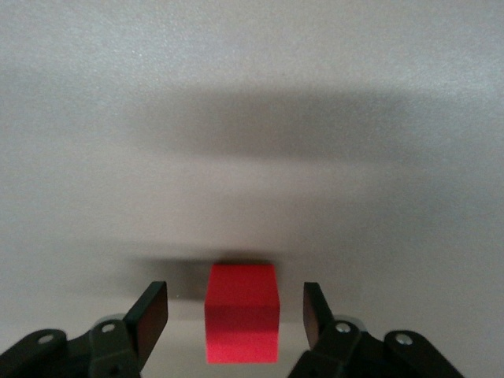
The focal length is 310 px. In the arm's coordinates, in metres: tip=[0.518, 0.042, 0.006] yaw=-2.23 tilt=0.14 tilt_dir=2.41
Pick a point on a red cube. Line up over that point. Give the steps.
Red cube: at (242, 315)
Where the gripper would land: (235, 307)
Offset right in the picture ≈ 0.005 m
Offset up in the picture ≈ 0.014 m, after correcting for the viewing angle (in raw pixels, the point is below the landing spot)
Picture right, in the arm's axes = (cos(yaw), sin(yaw)) = (cos(-2.23), sin(-2.23)) = (-0.612, -0.790)
Picture up, in the arm's axes = (-sin(yaw), cos(yaw)) = (0.790, -0.612)
Move = offset right × picture right + offset up × picture up = 0.005 × (-0.612, -0.790) + 0.014 × (0.790, -0.612) = (0.008, -0.013) m
New position = tip + move = (0.518, 0.042) + (0.008, -0.013) = (0.526, 0.029) m
Length of the move = √(0.008² + (-0.013)²) = 0.015 m
Lined up before the move (within 0.02 m)? 0.015 < 0.02, so yes
